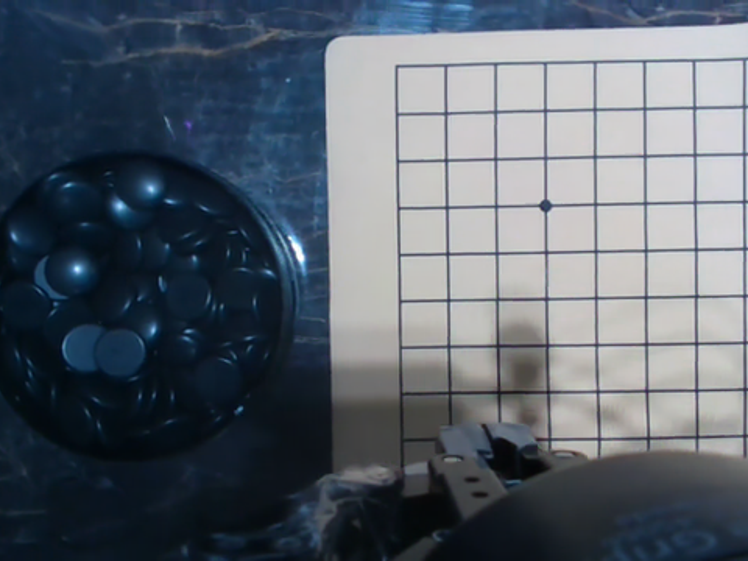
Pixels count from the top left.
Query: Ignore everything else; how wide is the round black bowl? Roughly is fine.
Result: Around 0.12 m, I'd say.
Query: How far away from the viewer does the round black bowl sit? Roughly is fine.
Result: It's about 0.30 m away.
